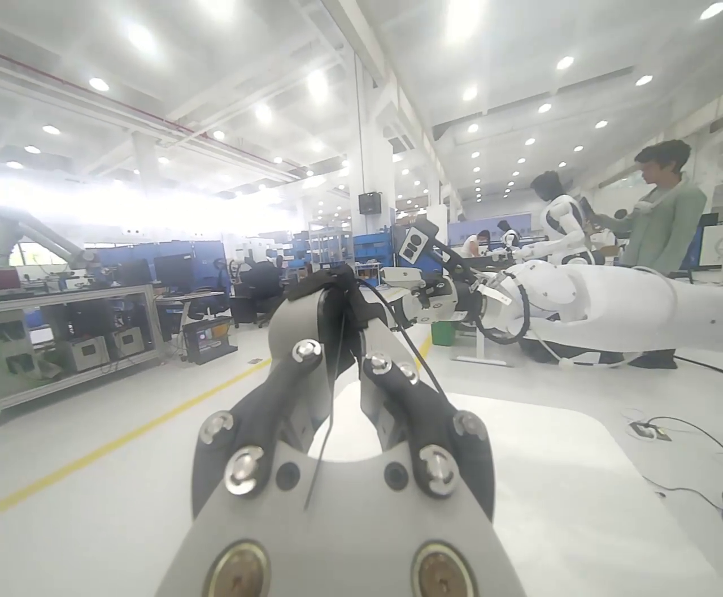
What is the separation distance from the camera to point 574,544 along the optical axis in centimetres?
33.0

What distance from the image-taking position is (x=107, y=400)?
85.17 inches

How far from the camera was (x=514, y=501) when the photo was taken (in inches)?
15.47

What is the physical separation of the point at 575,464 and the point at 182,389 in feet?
8.777

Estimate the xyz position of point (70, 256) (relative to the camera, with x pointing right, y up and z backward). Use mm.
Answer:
(-2772, 405, -2524)

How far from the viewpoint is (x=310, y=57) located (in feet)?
24.671

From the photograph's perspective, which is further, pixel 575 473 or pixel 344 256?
pixel 344 256

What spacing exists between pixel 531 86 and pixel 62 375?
520.69 inches

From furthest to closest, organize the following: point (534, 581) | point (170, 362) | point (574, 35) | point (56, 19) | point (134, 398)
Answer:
point (574, 35) > point (56, 19) > point (170, 362) > point (134, 398) > point (534, 581)

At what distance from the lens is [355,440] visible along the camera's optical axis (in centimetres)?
56.0

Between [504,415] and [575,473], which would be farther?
[504,415]

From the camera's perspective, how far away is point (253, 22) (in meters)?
6.459

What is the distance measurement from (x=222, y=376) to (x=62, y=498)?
1.268 meters

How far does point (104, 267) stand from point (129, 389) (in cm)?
140.9

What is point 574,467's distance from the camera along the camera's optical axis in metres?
0.440

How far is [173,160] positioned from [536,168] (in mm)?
14588

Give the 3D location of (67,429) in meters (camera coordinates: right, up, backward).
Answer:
(-2.006, -0.951, -1.804)

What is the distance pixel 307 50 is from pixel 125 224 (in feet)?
25.663

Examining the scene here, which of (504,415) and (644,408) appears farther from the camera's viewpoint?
(644,408)

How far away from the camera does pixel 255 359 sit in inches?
110.88

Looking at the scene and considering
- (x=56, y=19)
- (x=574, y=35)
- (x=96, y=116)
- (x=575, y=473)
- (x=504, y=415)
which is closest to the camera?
(x=575, y=473)

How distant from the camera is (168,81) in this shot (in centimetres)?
781.2

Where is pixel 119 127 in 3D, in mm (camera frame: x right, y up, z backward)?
(-7924, 5869, -8748)
